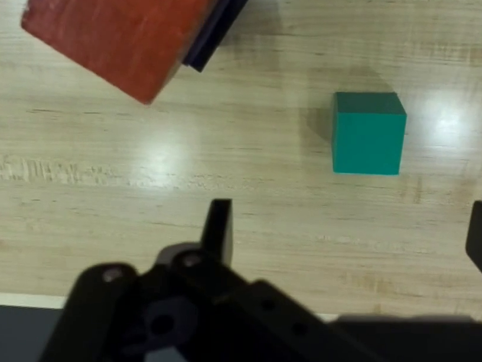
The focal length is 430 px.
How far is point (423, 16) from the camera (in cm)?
29.5
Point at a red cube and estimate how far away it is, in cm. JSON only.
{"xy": [121, 20], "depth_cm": 14.0}
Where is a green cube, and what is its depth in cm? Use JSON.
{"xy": [368, 141], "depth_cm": 28.6}
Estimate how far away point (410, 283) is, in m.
0.402
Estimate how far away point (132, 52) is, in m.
0.144
